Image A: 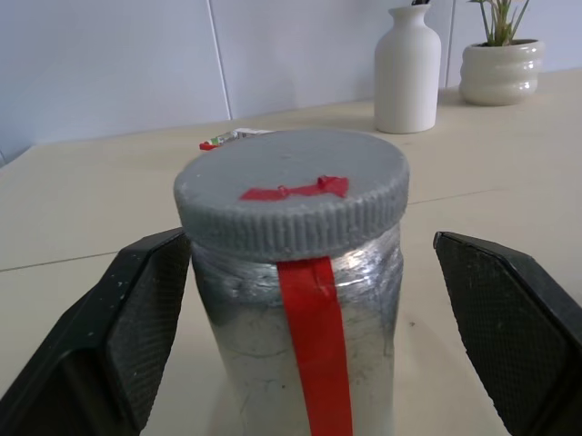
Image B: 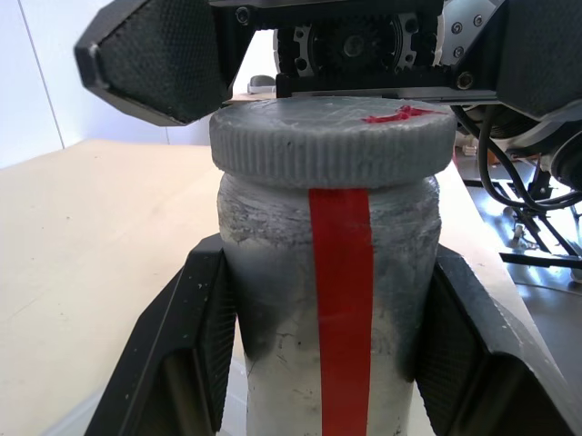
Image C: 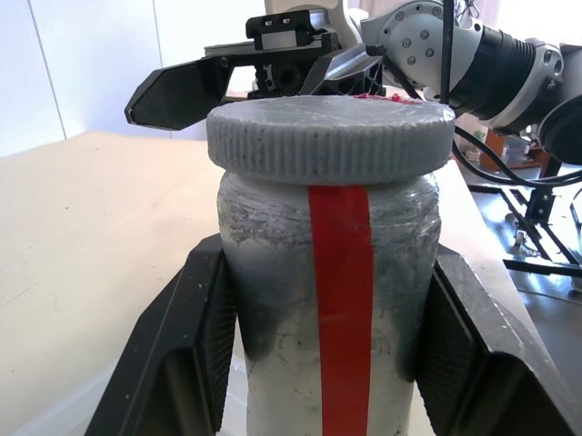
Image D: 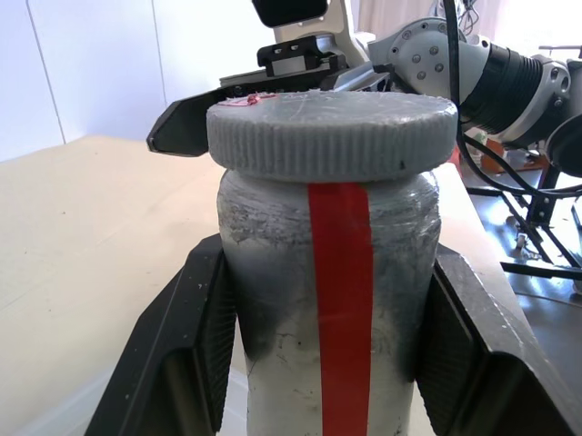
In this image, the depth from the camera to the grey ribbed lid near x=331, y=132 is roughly 56 millimetres.
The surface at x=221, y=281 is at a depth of 73 millimetres.
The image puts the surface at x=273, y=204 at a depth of 62 millimetres.
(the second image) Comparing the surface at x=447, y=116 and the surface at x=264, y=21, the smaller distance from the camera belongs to the surface at x=447, y=116.
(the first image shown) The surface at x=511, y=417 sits 67 millimetres from the camera.
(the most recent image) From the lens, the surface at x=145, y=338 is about 61 millimetres away.
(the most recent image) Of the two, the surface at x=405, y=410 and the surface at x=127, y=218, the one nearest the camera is the surface at x=405, y=410.
